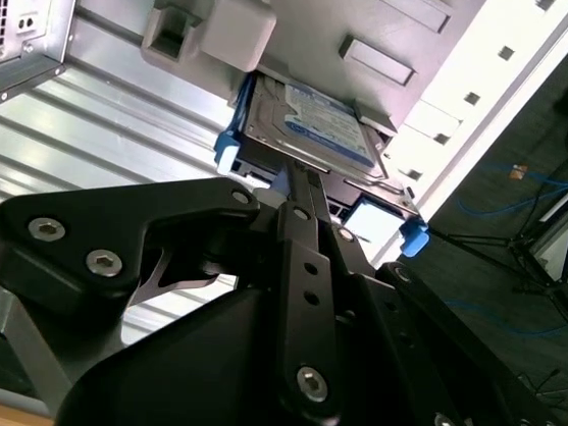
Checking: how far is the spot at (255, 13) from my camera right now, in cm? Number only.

17.2

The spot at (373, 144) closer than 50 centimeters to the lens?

Yes.

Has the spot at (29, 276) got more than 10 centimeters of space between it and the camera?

No.

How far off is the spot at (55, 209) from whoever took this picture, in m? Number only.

0.078

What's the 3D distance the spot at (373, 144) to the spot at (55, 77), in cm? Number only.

26.6

